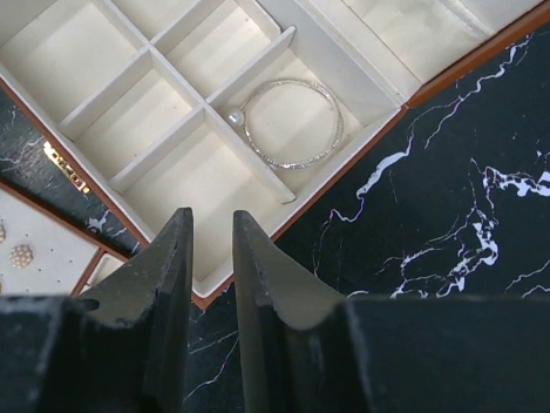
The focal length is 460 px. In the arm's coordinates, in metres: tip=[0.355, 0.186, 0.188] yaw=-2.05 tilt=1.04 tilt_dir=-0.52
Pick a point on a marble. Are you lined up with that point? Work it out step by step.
Marble: at (463, 204)
Going straight down, the gripper lands at: (199, 229)
Offset right in the image ≈ 0.193 m
Offset up in the image ≈ 0.017 m
Image right, in the arm's axes = (cos(yaw), sin(yaw)) = (cos(-2.05), sin(-2.05)) = (-0.461, -0.887)
Image up, in the arm's axes = (-sin(yaw), cos(yaw)) = (0.887, -0.461)
Move = offset right × image right + offset up × image up = 0.193 × (-0.461, -0.887) + 0.017 × (0.887, -0.461) = (-0.074, -0.179) m
Target = tip + move = (0.355, 0.186) + (-0.074, -0.179) = (0.281, 0.007) m
Distance to move = √((-0.074)² + (-0.179)²) = 0.194 m
Lined up (within 0.02 m)? 0.194 ≥ 0.02, so no
